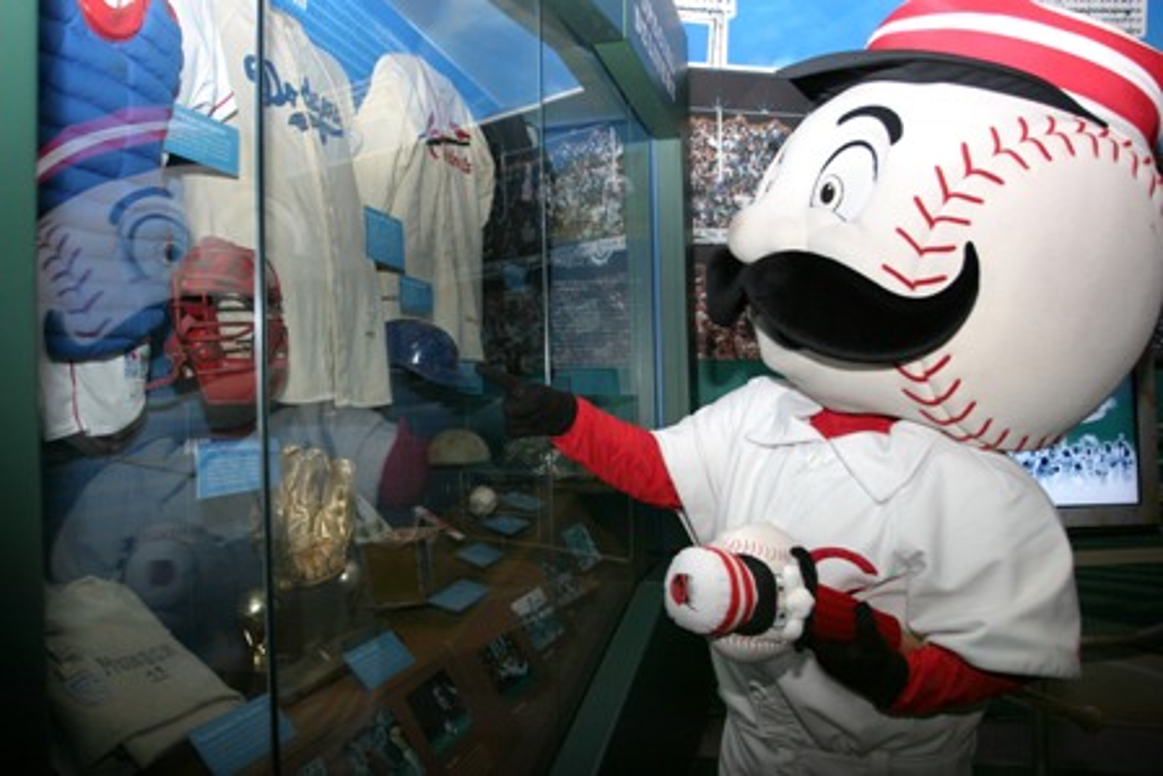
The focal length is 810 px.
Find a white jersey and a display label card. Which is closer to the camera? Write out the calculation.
White jersey: at (429, 188), depth ≈ 190.5 cm
Display label card: at (232, 465), depth ≈ 128.8 cm
Comparison: 128.8 < 190.5
Closer: display label card
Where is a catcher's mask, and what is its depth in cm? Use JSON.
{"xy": [227, 328], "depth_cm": 132.8}
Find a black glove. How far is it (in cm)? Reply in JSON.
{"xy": [865, 663], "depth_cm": 106.7}
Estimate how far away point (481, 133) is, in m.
2.21
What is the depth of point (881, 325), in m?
1.08
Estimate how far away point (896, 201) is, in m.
1.10
